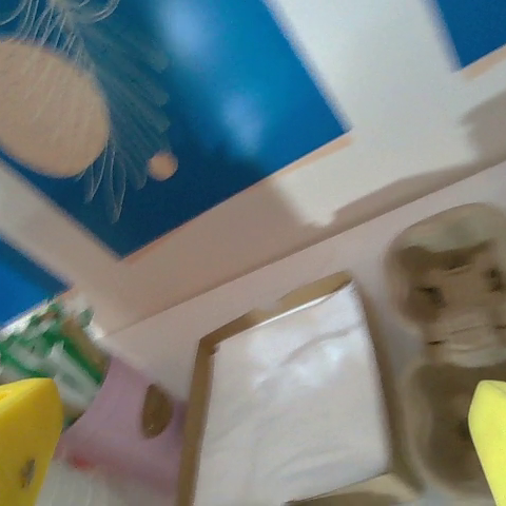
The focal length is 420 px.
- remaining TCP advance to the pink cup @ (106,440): 20.5 cm
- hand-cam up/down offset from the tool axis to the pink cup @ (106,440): 27.0 cm down
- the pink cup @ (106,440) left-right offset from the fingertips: 15.3 cm left
